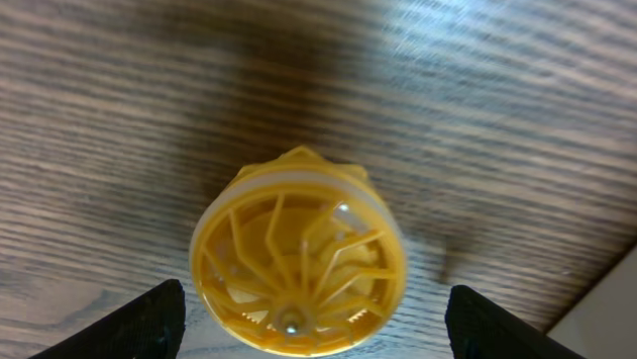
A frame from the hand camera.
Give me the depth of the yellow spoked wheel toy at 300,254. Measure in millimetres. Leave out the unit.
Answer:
75
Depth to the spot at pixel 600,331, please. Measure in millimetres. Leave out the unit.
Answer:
94
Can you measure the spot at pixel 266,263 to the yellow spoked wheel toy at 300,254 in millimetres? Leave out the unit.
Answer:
8
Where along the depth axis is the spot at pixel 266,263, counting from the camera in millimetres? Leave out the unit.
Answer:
76
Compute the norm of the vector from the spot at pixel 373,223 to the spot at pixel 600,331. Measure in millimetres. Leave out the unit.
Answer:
79
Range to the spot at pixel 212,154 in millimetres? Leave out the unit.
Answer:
91
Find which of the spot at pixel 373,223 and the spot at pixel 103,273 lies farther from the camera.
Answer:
spot at pixel 103,273
